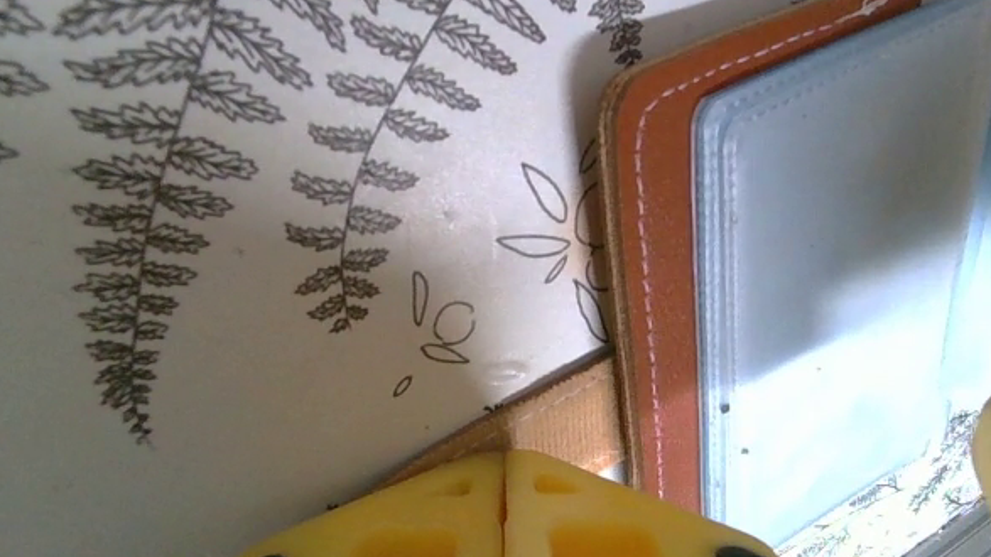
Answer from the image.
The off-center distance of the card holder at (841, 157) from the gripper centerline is 5 cm right.
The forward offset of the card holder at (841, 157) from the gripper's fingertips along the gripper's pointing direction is 2 cm.
